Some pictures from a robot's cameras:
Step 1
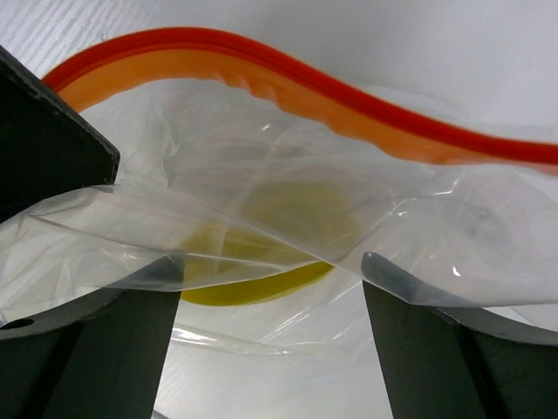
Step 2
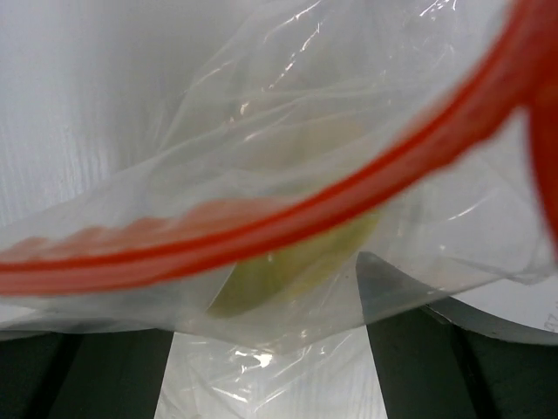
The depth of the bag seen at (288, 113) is 0.149 metres.
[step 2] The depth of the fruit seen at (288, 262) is 0.162 metres.
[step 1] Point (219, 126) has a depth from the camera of 0.179 metres.
